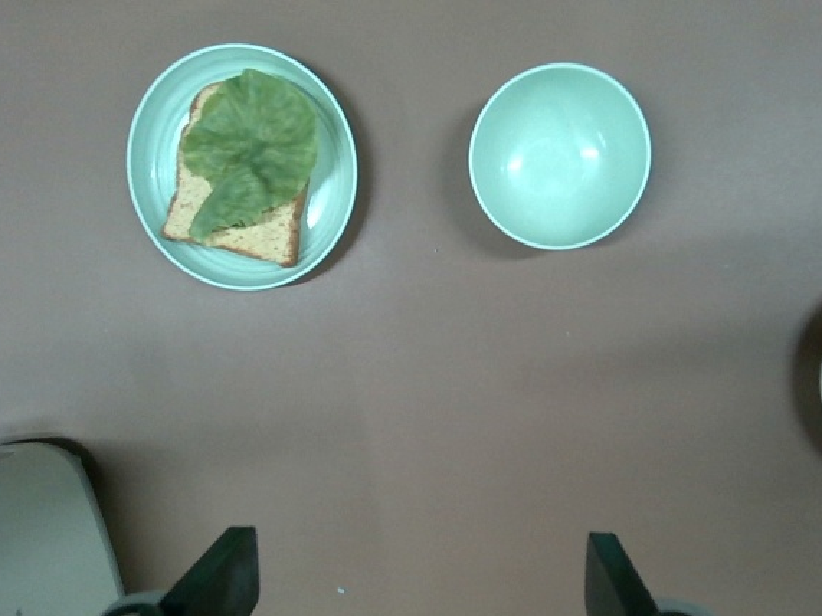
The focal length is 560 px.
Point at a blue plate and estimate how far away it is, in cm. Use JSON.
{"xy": [160, 115], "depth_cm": 46.7}
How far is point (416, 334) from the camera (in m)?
0.502
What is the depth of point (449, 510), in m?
0.528
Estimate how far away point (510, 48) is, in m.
0.455
